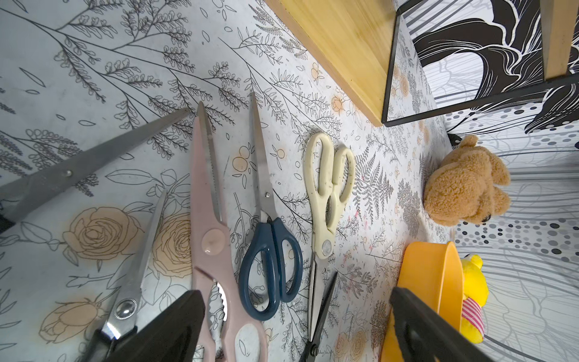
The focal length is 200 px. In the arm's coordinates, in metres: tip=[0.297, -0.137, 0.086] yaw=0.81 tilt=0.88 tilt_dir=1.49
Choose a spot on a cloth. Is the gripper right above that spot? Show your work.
Cloth: pixel (103, 64)
Going straight down, the gripper lands at: (227, 261)
Offset right in the picture: about -0.067 m
Offset up in the picture: about 0.110 m
Picture right, in the arm's axes = (cos(yaw), sin(yaw)) = (cos(0.81), sin(0.81)) = (0.689, 0.724)
Picture up, in the arm's axes = (-sin(yaw), cos(yaw)) = (-0.724, 0.689)
Move = offset right * picture right + offset up * picture up = -0.067 * (0.689, 0.724) + 0.110 * (-0.724, 0.689) = (-0.126, 0.027) m
Target = tip + move = (0.297, -0.137) + (-0.126, 0.027) = (0.171, -0.110) m
Distance to move = sqrt((-0.126)^2 + 0.027^2) = 0.129 m
Lined up (within 0.02 m)? 0.129 >= 0.02, so no
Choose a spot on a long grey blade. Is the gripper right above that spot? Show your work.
Long grey blade: pixel (204, 119)
Going straight down, the gripper lands at: (227, 261)
Offset right in the picture: about -0.018 m
Offset up in the picture: about 0.091 m
Picture right, in the arm's axes = (cos(yaw), sin(yaw)) = (cos(0.81), sin(0.81)) = (0.689, 0.724)
Picture up, in the arm's axes = (-sin(yaw), cos(yaw)) = (-0.724, 0.689)
Move = offset right * picture right + offset up * picture up = -0.018 * (0.689, 0.724) + 0.091 * (-0.724, 0.689) = (-0.078, 0.050) m
Target = tip + move = (0.297, -0.137) + (-0.078, 0.050) = (0.219, -0.087) m
Distance to move = sqrt((-0.078)^2 + 0.050^2) = 0.093 m
Lined up (within 0.02 m)? 0.093 >= 0.02, so no
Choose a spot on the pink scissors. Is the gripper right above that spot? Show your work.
Pink scissors: pixel (210, 230)
Going straight down, the gripper lands at: (227, 261)
Offset right in the picture: about -0.013 m
Offset up in the picture: about 0.022 m
Picture right, in the arm's axes = (cos(yaw), sin(yaw)) = (cos(0.81), sin(0.81)) = (0.689, 0.724)
Picture up, in the arm's axes = (-sin(yaw), cos(yaw)) = (-0.724, 0.689)
Move = offset right * picture right + offset up * picture up = -0.013 * (0.689, 0.724) + 0.022 * (-0.724, 0.689) = (-0.025, 0.006) m
Target = tip + move = (0.297, -0.137) + (-0.025, 0.006) = (0.272, -0.131) m
Distance to move = sqrt((-0.025)^2 + 0.006^2) = 0.026 m
Lined up (within 0.02 m)? 0.026 >= 0.02, so no
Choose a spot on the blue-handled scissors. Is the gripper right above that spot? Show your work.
Blue-handled scissors: pixel (272, 233)
Going straight down, the gripper lands at: (227, 261)
Offset right in the picture: about 0.038 m
Offset up in the picture: about 0.014 m
Picture right, in the arm's axes = (cos(yaw), sin(yaw)) = (cos(0.81), sin(0.81)) = (0.689, 0.724)
Picture up, in the arm's axes = (-sin(yaw), cos(yaw)) = (-0.724, 0.689)
Move = offset right * picture right + offset up * picture up = 0.038 * (0.689, 0.724) + 0.014 * (-0.724, 0.689) = (0.016, 0.037) m
Target = tip + move = (0.297, -0.137) + (0.016, 0.037) = (0.313, -0.100) m
Distance to move = sqrt(0.016^2 + 0.037^2) = 0.040 m
Lined up (within 0.02 m)? 0.040 >= 0.02, so no
